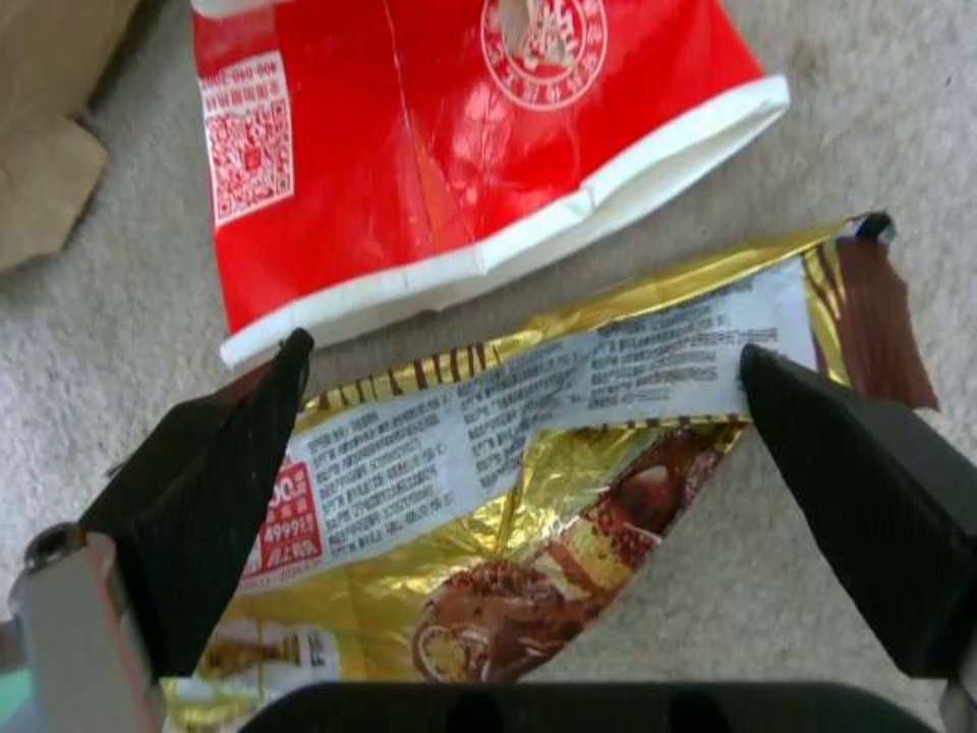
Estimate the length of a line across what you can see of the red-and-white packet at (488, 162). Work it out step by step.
Physical span ≈ 16.6 cm
Edge pixels: (210, 186), (753, 140)
Span in pixels = √((753 - 210)² + (186 - 140)²) = 545 px
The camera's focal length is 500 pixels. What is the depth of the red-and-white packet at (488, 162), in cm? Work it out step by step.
Distance = focal length × physical span / span in pixels = 500 × 16.6 / 545 = 15.2 cm
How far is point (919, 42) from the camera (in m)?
0.153
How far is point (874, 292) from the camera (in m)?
0.129
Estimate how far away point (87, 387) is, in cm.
17.2
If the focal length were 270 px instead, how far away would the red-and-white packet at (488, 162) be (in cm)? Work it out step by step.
Distance = focal length × physical span / span in pixels = 270 × 16.6 / 545 = 8.2 cm
